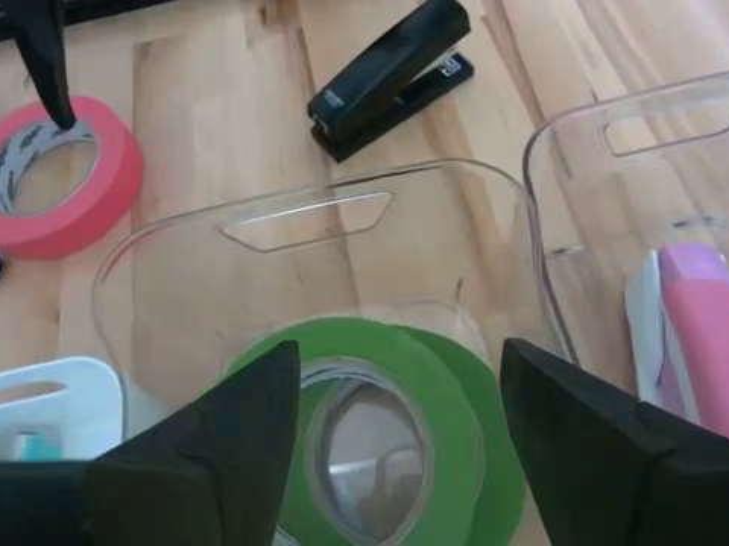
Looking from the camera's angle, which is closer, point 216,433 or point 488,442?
point 216,433

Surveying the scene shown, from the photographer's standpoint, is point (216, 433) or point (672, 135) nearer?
point (216, 433)

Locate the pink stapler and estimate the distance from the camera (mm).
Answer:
(726, 348), 199 mm

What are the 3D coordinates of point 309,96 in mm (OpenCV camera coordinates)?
(-41, -129, 358)

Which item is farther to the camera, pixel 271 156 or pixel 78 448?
pixel 271 156

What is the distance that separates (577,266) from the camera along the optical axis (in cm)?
28.5

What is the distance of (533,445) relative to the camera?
8.9 cm

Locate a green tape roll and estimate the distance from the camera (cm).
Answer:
[365,413], 25.8 cm

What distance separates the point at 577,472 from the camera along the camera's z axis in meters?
0.08

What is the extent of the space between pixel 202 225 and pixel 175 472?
28.9 centimetres

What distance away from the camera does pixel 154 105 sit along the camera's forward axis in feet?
1.21

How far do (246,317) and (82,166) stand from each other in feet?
0.59

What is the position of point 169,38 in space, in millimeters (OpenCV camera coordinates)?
(-161, -193, 401)

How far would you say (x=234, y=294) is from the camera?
0.968 feet

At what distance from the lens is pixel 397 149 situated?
13.00 inches

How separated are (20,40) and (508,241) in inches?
10.12

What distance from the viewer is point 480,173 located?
31.7cm

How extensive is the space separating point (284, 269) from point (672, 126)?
26.6 centimetres

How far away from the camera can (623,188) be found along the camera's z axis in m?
0.30
